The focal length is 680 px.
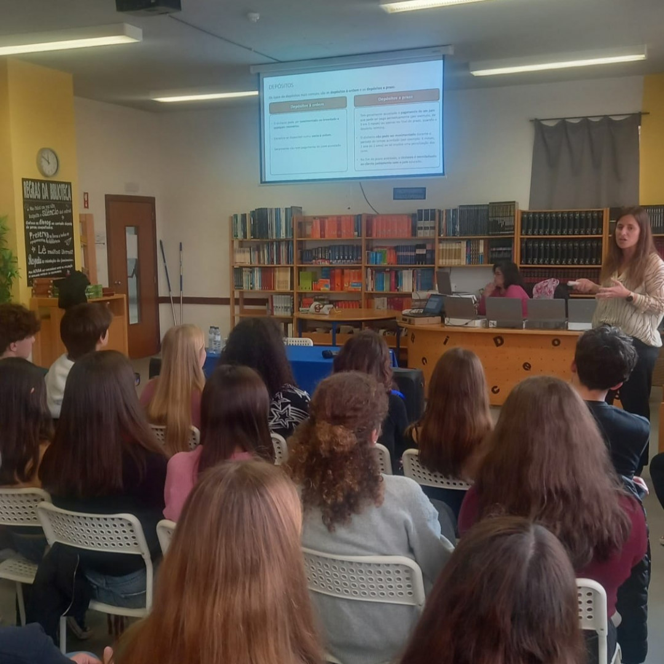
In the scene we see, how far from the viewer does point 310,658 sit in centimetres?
108

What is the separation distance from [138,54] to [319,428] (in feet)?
17.7

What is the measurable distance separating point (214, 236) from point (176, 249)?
0.61 meters

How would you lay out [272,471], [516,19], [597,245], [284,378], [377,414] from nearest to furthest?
[272,471]
[377,414]
[284,378]
[516,19]
[597,245]

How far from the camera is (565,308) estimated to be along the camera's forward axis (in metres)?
5.68

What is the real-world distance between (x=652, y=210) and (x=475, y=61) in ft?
7.47

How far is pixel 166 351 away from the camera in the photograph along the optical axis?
3.02 metres

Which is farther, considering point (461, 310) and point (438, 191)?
point (438, 191)

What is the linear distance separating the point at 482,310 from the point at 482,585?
5.84 m

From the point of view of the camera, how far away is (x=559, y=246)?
279 inches

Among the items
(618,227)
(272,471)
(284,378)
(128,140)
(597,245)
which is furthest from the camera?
(128,140)

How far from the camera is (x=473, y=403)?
240cm

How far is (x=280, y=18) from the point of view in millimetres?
5215

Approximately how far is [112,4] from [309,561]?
4.56m

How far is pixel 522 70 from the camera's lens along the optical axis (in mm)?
6402

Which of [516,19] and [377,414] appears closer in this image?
[377,414]

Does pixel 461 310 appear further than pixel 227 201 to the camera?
No

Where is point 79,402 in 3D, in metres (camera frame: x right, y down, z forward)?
(-0.77, 0.22, 2.09)

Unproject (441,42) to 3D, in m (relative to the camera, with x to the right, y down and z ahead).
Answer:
(0.94, -2.48, 5.88)

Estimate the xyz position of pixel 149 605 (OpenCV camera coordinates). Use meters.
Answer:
(-0.54, 0.80, 2.01)

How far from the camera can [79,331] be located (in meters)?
3.28

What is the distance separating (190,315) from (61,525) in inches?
290

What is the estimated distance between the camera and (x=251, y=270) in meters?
8.61
